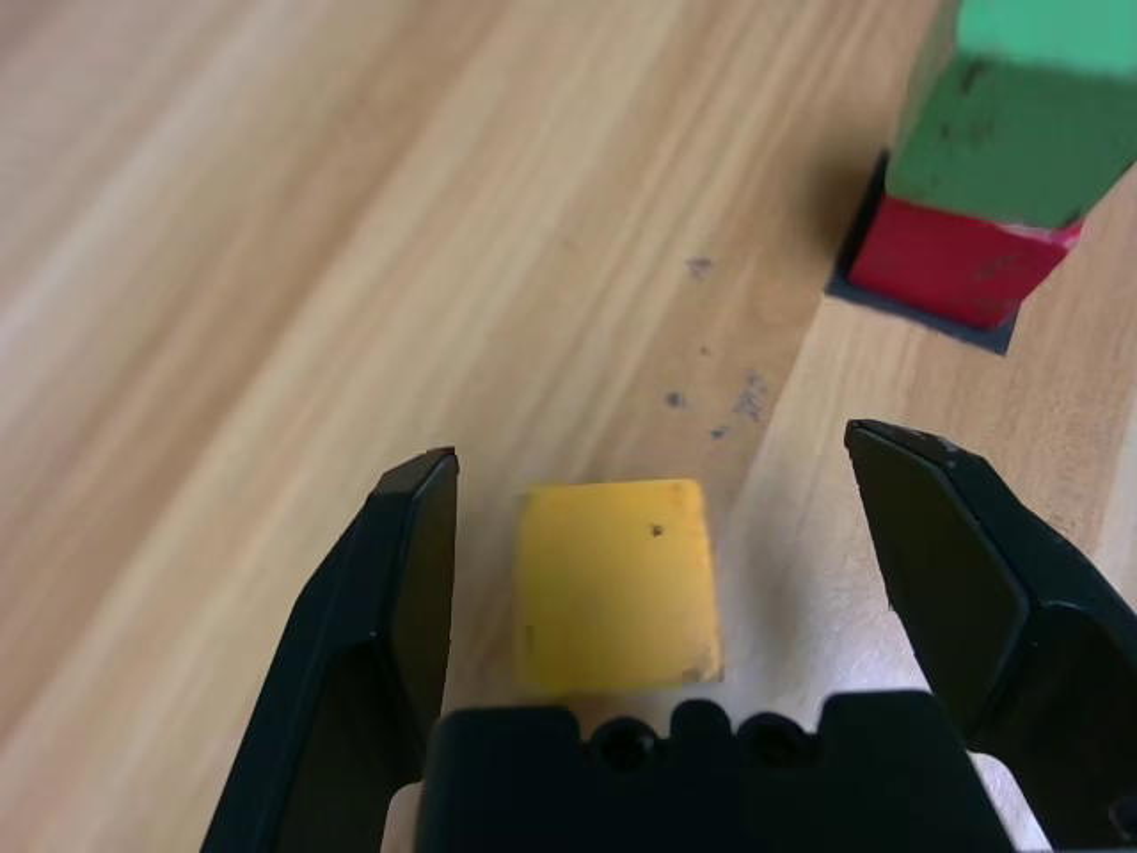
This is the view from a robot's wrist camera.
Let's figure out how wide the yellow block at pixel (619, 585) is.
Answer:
~0.038 m
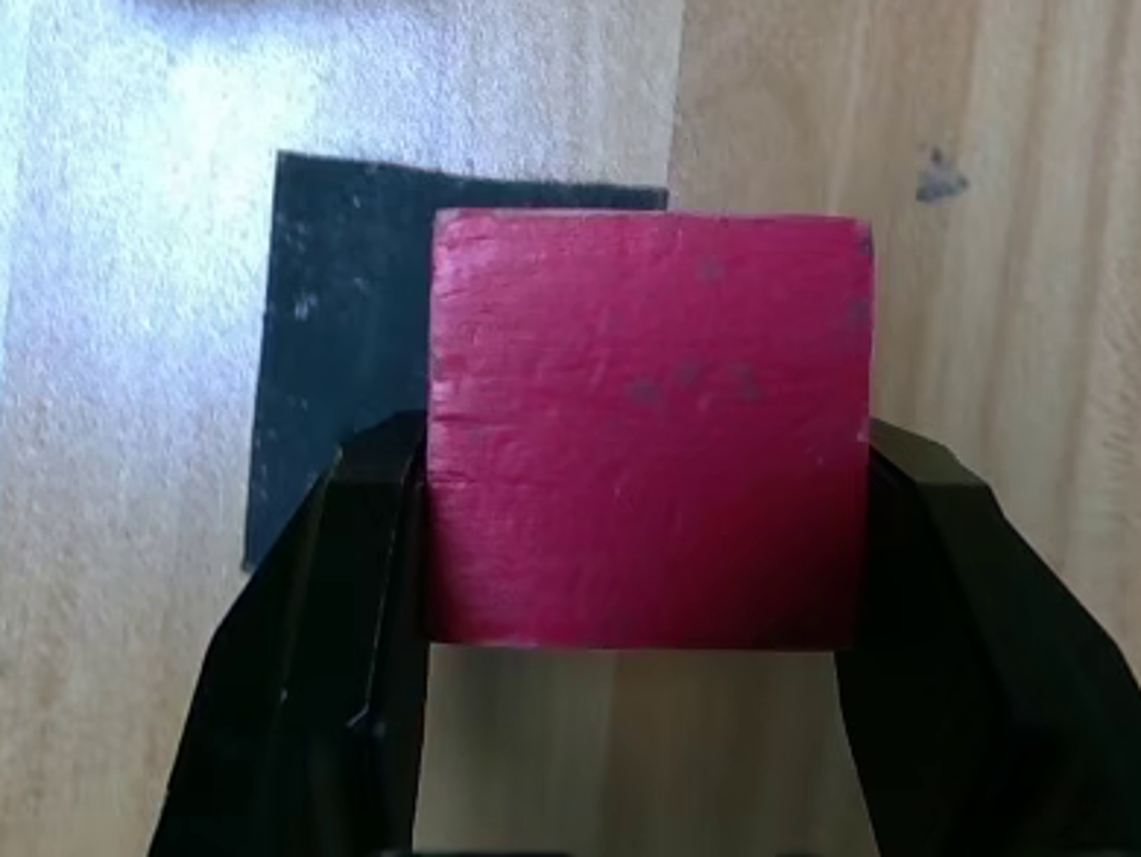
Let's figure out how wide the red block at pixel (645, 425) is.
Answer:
~0.039 m
